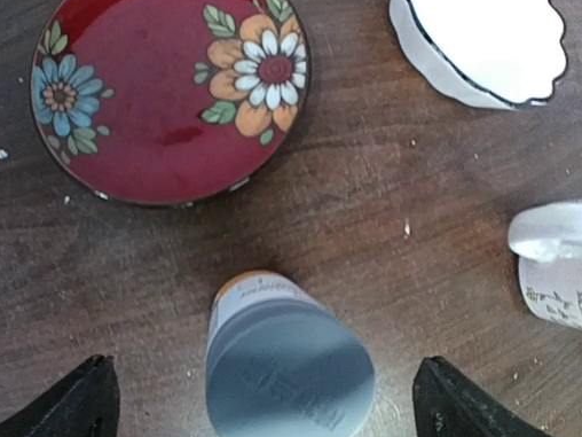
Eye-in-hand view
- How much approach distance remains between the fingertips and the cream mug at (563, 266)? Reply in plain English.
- Moving straight along its axis, the tool tip reaches the level of the cream mug at (563, 266) after 8.1 centimetres.
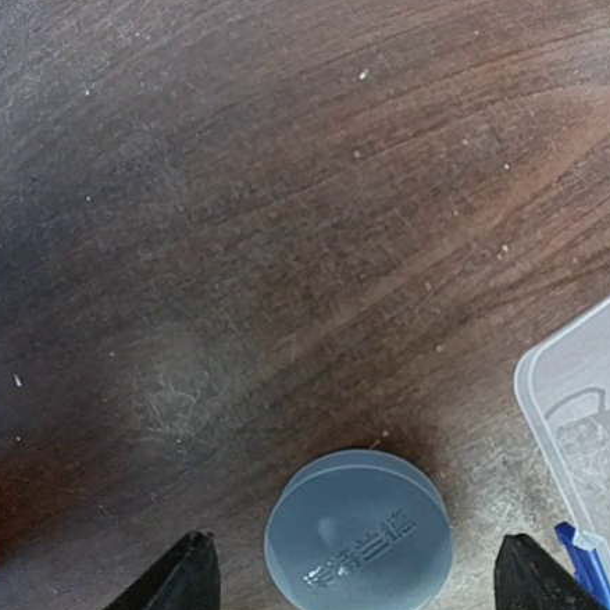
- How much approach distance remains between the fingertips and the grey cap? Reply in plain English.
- Moving straight along its axis, the tool tip reaches the level of the grey cap after 1.5 centimetres.
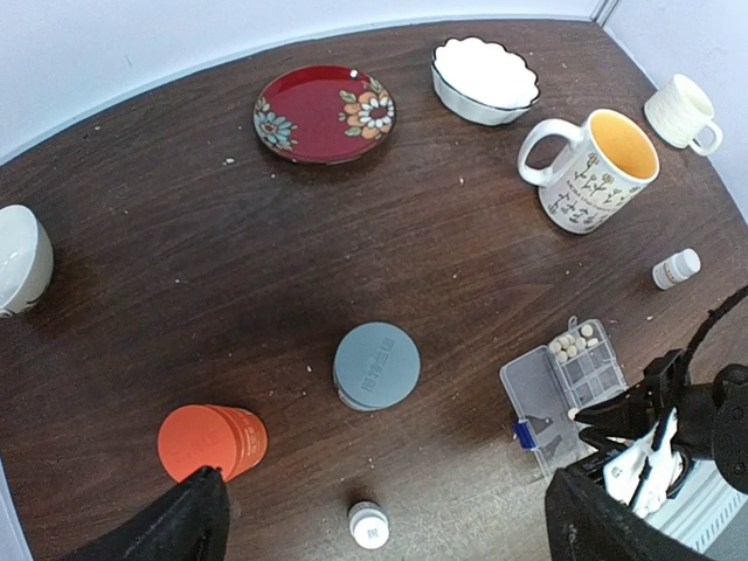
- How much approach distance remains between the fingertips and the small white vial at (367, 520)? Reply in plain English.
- Moving straight along its axis, the tool tip reaches the level of the small white vial at (367, 520) after 9.8 centimetres.
